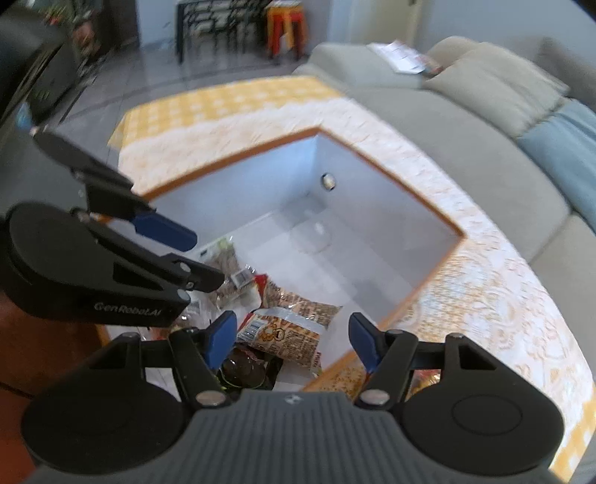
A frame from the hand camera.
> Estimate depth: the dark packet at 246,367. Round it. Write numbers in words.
Twenty-three centimetres.
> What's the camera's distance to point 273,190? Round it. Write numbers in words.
Thirty-five centimetres.
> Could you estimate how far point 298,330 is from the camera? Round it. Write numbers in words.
Twenty-four centimetres.
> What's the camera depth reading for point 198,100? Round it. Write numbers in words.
Sixty-three centimetres.
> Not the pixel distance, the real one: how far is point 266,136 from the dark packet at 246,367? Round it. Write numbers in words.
Forty-three centimetres.
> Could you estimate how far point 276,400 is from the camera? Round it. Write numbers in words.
Six centimetres.
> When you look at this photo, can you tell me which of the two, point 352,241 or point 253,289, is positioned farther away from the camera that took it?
Point 352,241.
